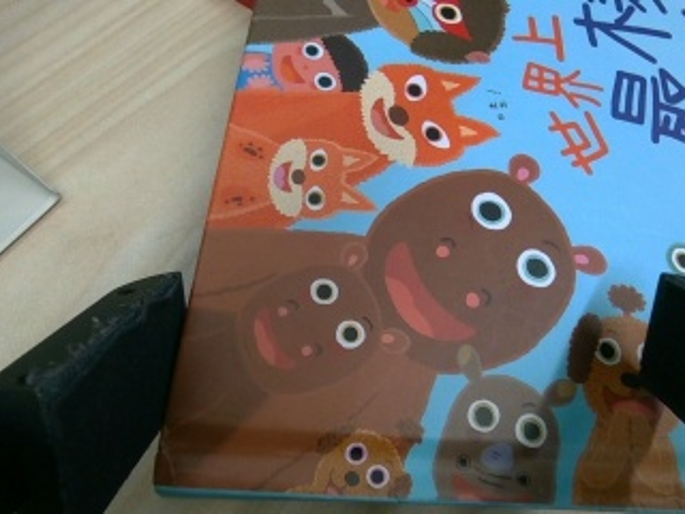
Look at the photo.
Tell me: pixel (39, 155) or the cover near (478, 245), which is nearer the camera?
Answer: The cover near (478, 245)
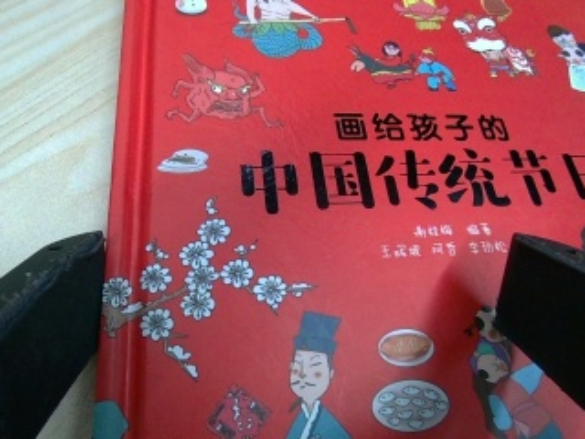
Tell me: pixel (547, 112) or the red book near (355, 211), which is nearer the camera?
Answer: The red book near (355, 211)
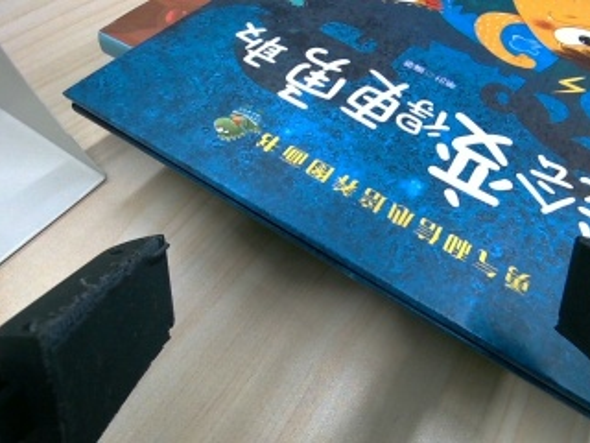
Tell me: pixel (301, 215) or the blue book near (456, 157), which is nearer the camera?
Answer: Pixel (301, 215)
